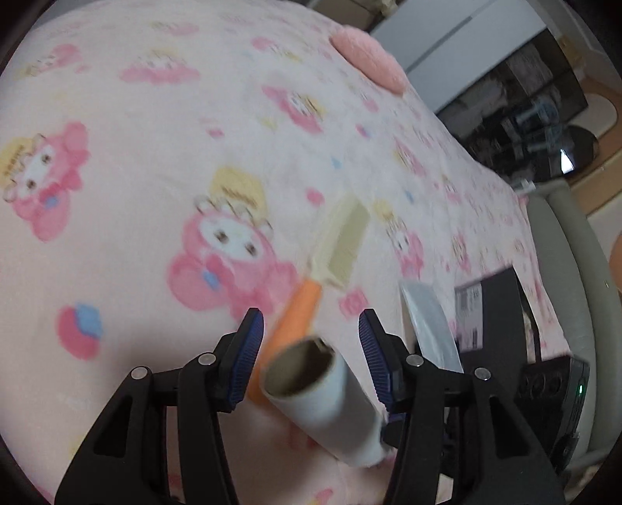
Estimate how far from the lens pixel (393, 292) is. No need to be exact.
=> 21 centimetres
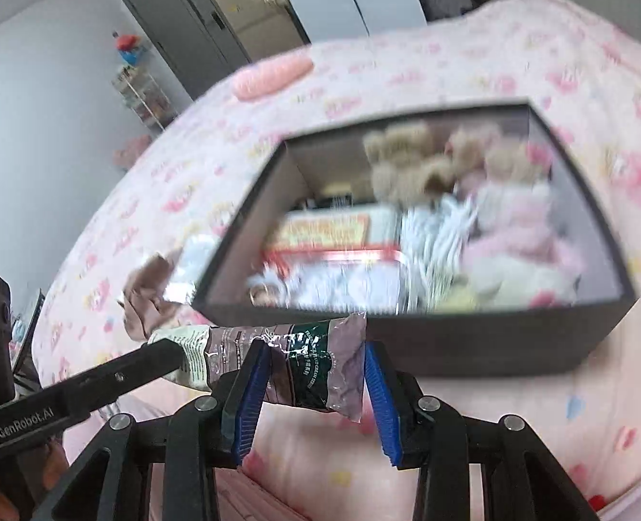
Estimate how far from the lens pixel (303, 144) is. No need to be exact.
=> 34 centimetres
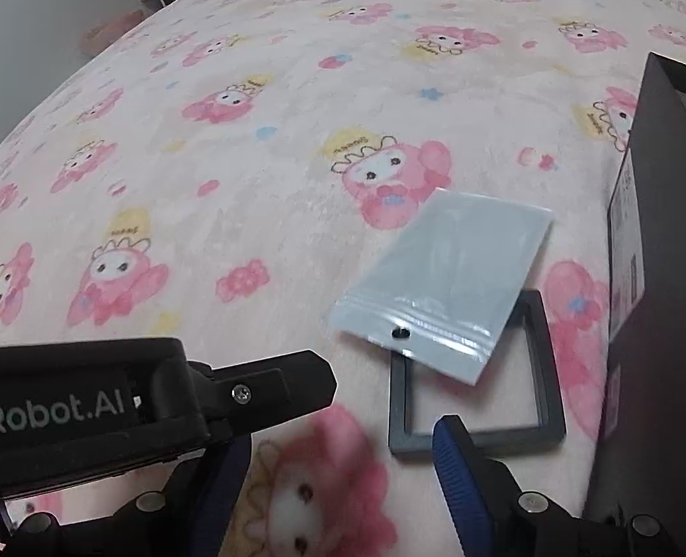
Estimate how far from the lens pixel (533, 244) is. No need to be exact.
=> 19 centimetres
